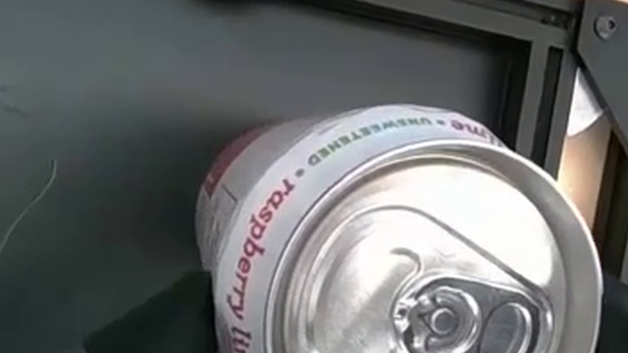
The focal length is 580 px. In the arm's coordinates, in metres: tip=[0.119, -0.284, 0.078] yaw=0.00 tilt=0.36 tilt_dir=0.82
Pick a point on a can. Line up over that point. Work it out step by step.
Can: at (399, 255)
Where the gripper would land: (378, 298)
Gap right in the image ~ -0.005 m (measured in the arm's xy plane; from this camera angle, the point appears right of the landing spot)
Gap up in the image ~ 0.013 m
Image right, in the arm's axes = (cos(yaw), sin(yaw)) = (cos(0.00), sin(0.00)) = (1.000, 0.000)
Image up, in the arm's axes = (-sin(yaw), cos(yaw)) = (0.000, 1.000)
Move = gap right * image right + gap up * image up = -0.005 * (1.000, 0.000) + 0.013 * (0.000, 1.000) = (-0.005, 0.013) m
Goal = tip + move = (0.119, -0.284) + (-0.005, 0.013) = (0.114, -0.271) m
Length of the move = sqrt((-0.005)**2 + 0.013**2) = 0.014 m
Lined up before the move (within 0.02 m)? 0.014 < 0.02, so yes
